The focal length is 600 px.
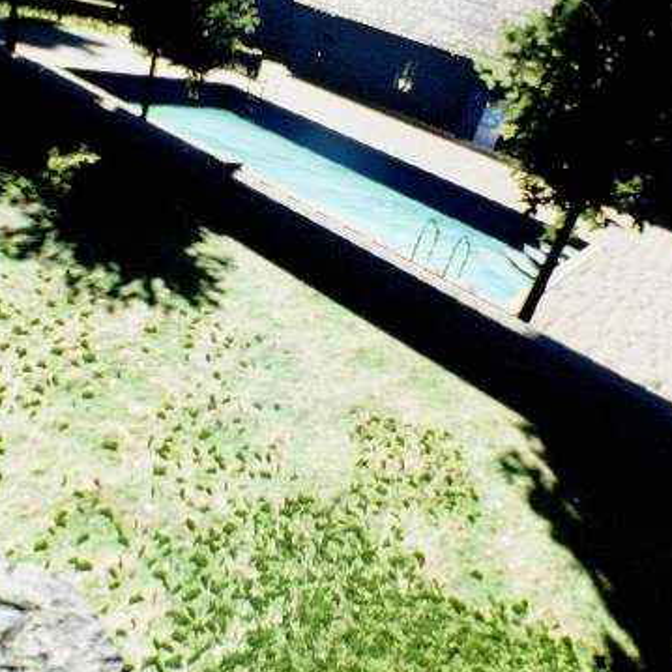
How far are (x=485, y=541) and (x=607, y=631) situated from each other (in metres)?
1.10

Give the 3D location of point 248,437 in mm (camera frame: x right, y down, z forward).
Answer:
(-853, 937, 5896)

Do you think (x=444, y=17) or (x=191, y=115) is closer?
(x=191, y=115)

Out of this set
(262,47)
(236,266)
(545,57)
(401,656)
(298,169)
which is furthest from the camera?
(262,47)

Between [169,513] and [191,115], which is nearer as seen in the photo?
[169,513]

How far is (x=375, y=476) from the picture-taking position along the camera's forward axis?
235 inches

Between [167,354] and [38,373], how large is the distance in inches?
50.9

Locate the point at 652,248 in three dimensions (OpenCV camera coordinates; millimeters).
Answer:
(9789, -2821, 18808)

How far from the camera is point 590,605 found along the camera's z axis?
218 inches

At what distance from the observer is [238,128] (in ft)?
73.7

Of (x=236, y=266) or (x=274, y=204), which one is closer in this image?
(x=236, y=266)

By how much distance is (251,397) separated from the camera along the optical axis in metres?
6.42

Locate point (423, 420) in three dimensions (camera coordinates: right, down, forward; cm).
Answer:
(99, 92, 707)

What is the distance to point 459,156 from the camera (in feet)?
75.9

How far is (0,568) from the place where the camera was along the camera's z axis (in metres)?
3.47

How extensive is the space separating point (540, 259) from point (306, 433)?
40.0ft

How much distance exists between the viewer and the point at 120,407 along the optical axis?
568cm

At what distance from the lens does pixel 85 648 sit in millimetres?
3226

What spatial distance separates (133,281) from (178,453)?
124 inches

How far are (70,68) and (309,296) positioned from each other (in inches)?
519

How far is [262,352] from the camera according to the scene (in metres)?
7.19

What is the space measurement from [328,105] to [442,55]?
6.79 meters

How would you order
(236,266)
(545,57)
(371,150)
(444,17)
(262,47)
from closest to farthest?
(545,57) → (236,266) → (371,150) → (444,17) → (262,47)
